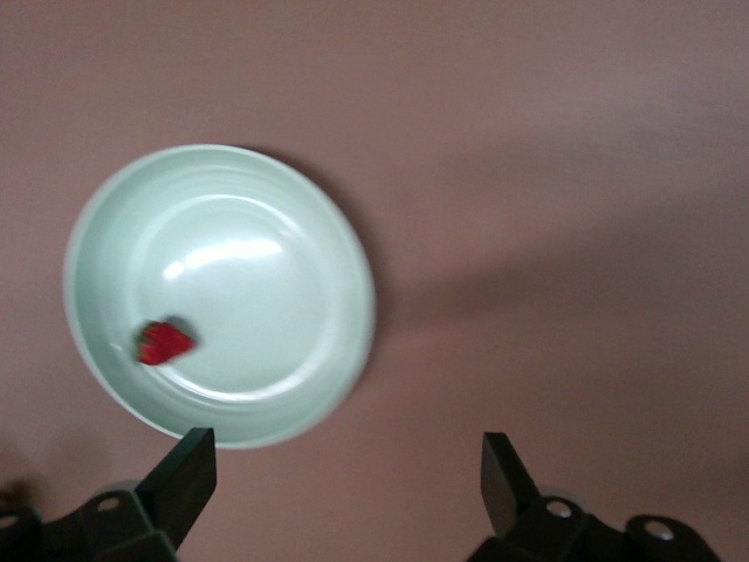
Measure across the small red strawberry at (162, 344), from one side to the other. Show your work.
Actual size ≈ 2.8 cm
Opposite edges: (151, 321), (169, 359)
Size in the image = sqrt((169 - 151)^2 + (359 - 321)^2) = 42 px
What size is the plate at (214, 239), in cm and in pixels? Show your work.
Actual size ≈ 20.1 cm
Opposite edges: (64, 296), (373, 296)
Size in the image = 373 - 64 = 309 px
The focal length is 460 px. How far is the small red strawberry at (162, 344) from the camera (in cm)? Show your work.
Depth = focal length * actual size / size in the image = 460 * 2.8 / 42 = 30.7 cm
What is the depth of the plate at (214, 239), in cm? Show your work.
Depth = focal length * actual size / size in the image = 460 * 20.1 / 309 = 29.9 cm
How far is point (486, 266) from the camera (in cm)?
30.0
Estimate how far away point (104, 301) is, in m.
0.30
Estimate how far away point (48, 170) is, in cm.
30.5
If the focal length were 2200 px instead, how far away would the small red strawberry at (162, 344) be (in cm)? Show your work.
Depth = focal length * actual size / size in the image = 2200 * 2.8 / 42 = 146.7 cm
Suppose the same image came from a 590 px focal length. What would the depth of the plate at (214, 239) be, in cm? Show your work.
Depth = focal length * actual size / size in the image = 590 * 20.1 / 309 = 38.4 cm
